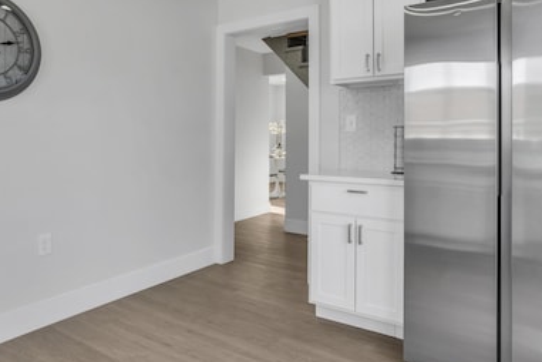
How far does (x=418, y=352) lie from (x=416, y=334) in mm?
88

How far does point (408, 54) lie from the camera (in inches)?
82.3

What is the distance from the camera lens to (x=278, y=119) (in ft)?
32.5

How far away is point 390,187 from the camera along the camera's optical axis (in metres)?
2.41

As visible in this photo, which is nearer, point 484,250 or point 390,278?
point 484,250

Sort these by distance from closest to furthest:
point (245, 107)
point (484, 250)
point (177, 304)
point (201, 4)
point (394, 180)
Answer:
1. point (484, 250)
2. point (394, 180)
3. point (177, 304)
4. point (201, 4)
5. point (245, 107)

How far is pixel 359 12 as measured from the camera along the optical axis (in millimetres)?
2656

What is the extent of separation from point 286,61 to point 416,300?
11.3ft

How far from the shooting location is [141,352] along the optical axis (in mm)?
2319

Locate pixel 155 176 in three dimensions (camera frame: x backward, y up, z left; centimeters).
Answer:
(-328, 5, 93)

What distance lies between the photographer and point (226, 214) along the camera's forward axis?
390cm

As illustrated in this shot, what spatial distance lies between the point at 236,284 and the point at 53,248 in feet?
4.65

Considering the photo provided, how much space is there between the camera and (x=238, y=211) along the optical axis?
5935mm

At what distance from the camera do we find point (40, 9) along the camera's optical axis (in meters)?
2.37

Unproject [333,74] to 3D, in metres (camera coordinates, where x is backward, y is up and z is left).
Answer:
(-2.81, 0.73, -0.42)

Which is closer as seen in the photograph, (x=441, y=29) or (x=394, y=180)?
(x=441, y=29)

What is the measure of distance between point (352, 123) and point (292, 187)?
87.3 inches

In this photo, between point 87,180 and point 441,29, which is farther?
point 87,180

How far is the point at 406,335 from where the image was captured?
223 centimetres

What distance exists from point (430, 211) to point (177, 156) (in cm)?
212

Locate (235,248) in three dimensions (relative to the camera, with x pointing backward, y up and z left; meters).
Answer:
(-4.49, -0.70, 0.39)

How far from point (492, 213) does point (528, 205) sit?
138 millimetres

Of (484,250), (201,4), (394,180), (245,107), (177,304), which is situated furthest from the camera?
(245,107)
